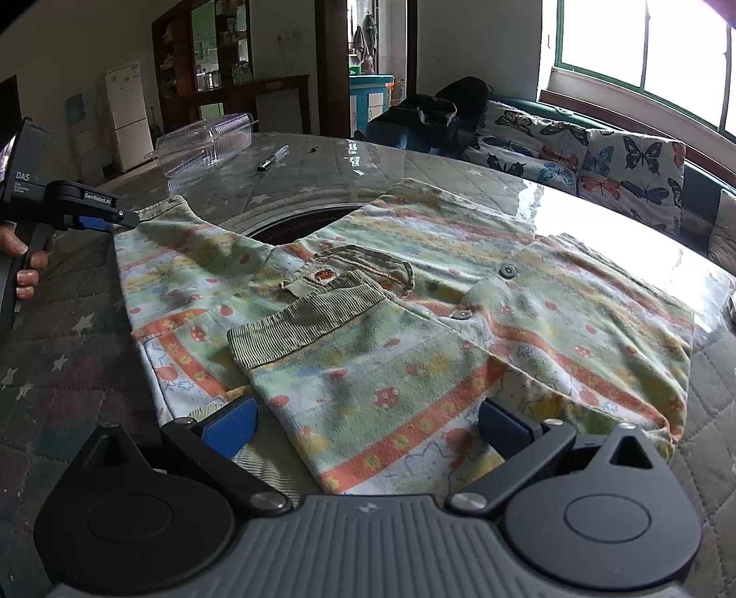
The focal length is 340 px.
- What's the depth of pixel 288,177 in this frame? Reply in plain English.
- Pixel 288,177 sits about 41.9 cm away.
- Would you say pixel 100,214 or pixel 525,69 is farther from the camera? Reply in plain English.
- Pixel 525,69, by depth.
- pixel 497,55 vs pixel 230,547, which is further away
Reply in plain English.
- My answer is pixel 497,55.
- Pixel 458,89 from pixel 100,214, distance? Reply in plain English.
- Just about 185.7 cm.
